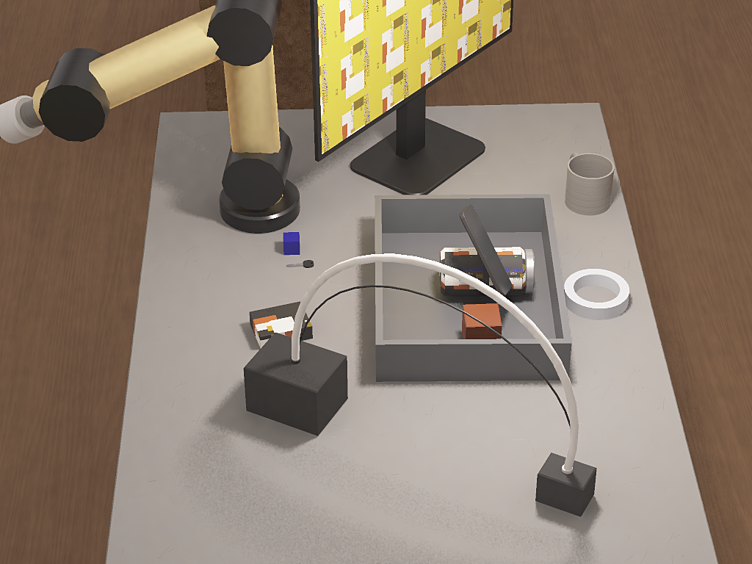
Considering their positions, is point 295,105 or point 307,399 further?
point 295,105

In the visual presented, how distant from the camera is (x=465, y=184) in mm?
3110

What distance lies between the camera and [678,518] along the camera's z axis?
96.27 inches

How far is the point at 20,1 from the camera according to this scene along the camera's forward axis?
16.504 ft

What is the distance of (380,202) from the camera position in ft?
9.637

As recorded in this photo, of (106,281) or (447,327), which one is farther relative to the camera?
(106,281)

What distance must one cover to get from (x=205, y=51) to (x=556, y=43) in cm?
220.1

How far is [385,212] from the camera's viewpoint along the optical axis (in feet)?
9.719

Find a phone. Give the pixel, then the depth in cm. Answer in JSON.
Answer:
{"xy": [485, 250], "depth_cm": 274.4}

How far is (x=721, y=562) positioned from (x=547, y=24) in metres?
2.077

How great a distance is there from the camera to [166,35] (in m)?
2.777

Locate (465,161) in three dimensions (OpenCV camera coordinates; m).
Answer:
(0.163, -0.221, 3.153)

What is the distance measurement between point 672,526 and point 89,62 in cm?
118.2

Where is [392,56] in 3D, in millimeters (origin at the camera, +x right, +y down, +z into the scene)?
(28, -388, 2969)

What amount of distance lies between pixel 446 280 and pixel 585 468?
1.572 feet

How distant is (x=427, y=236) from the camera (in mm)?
2981

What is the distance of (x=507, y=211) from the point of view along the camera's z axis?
296.2 cm

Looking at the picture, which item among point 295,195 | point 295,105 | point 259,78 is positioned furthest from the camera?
point 295,105
